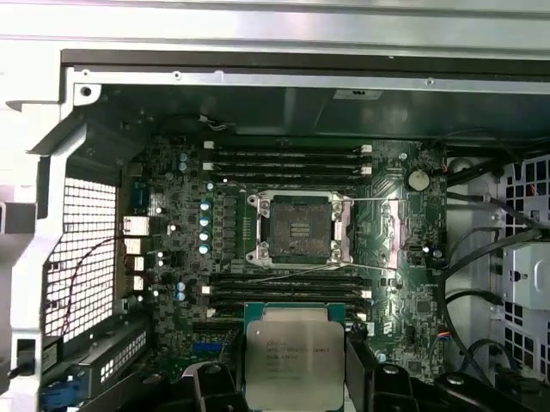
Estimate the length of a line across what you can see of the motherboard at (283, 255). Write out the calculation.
Real size ≈ 29.2 cm
Endpoints: (143, 255), (444, 257)
Size in the image = √((444 - 143)² + (257 - 255)²) = 301 px
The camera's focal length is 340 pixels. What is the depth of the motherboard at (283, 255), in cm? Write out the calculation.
Distance from the camera = focal length · real size / size in the image = 340 · 29.2 / 301 = 33.0 cm
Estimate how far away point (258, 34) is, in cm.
35.4
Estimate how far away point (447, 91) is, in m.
0.185
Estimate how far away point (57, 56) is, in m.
0.182
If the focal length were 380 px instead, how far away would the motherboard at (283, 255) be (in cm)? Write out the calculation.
Distance from the camera = focal length · real size / size in the image = 380 · 29.2 / 301 = 36.9 cm
